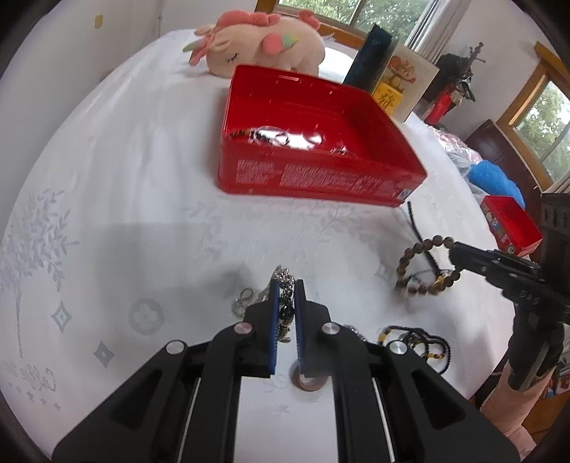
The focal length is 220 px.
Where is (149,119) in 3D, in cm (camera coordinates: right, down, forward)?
(-20.7, -17.4, 25.1)

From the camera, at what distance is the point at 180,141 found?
24.2 cm

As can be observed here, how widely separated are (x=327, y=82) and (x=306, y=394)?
17.45 inches

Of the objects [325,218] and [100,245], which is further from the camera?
[325,218]

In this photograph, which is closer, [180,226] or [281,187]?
[180,226]

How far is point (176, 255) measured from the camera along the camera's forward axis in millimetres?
176

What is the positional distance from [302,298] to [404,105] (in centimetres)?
59.8

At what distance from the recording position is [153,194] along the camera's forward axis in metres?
0.198

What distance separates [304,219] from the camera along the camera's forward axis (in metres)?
0.229

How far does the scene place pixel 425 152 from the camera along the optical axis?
432 mm

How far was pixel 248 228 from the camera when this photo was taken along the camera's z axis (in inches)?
8.18

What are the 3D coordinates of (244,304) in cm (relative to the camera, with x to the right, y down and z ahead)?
(-3.4, 5.8, 17.3)

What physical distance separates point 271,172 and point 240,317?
0.133m

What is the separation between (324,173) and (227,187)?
9.8cm

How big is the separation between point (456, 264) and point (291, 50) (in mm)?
472

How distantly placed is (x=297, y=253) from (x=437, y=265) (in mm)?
200

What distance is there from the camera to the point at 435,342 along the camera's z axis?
191 mm

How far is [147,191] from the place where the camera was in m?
0.197

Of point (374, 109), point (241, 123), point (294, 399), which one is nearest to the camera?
point (294, 399)

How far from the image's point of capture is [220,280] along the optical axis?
0.580 ft

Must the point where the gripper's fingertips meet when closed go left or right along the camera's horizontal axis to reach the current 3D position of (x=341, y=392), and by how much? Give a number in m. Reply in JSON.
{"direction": "right", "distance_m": 0.016}

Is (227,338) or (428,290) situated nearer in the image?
(227,338)

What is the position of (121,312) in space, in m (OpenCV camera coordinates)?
(-0.139, 0.066, 0.138)

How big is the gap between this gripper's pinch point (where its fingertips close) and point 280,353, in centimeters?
6.8

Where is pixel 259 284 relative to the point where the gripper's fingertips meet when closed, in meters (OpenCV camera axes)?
(-0.023, 0.008, 0.054)

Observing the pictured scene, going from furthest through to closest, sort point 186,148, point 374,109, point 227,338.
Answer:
point 374,109
point 186,148
point 227,338

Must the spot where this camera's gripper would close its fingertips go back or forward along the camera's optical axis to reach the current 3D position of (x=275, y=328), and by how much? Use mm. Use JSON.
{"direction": "back", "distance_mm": 48}
